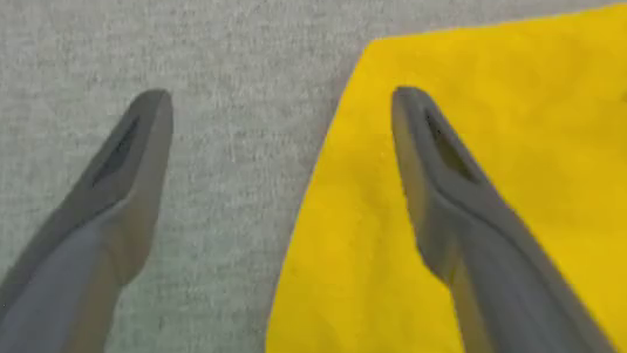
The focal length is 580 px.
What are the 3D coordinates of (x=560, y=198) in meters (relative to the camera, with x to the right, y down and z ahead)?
(0.053, 0.004, 0.131)

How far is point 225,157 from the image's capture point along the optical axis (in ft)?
0.439

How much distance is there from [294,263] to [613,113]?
0.078 metres

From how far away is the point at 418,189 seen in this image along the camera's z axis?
93 mm

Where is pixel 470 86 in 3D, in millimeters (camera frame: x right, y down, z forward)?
(36, -21, 134)

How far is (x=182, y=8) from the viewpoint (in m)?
0.144

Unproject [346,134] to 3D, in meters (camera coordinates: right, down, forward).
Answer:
(0.007, -0.010, 0.132)

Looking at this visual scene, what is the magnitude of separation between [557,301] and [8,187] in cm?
11.2

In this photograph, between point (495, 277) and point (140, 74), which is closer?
point (495, 277)

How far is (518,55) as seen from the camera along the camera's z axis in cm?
13.5

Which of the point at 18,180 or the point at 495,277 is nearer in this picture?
the point at 495,277

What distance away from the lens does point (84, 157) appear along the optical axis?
129 mm

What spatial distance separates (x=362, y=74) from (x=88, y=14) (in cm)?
7.3

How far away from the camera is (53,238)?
0.252ft

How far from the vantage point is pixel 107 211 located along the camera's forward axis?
8.2 cm

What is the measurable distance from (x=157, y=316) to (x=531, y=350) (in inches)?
3.13

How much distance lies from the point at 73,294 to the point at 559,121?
108 millimetres

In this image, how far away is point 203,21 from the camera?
14.3 cm

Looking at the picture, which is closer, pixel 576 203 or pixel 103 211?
pixel 103 211

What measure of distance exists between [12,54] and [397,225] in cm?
10.2

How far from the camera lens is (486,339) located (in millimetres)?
73
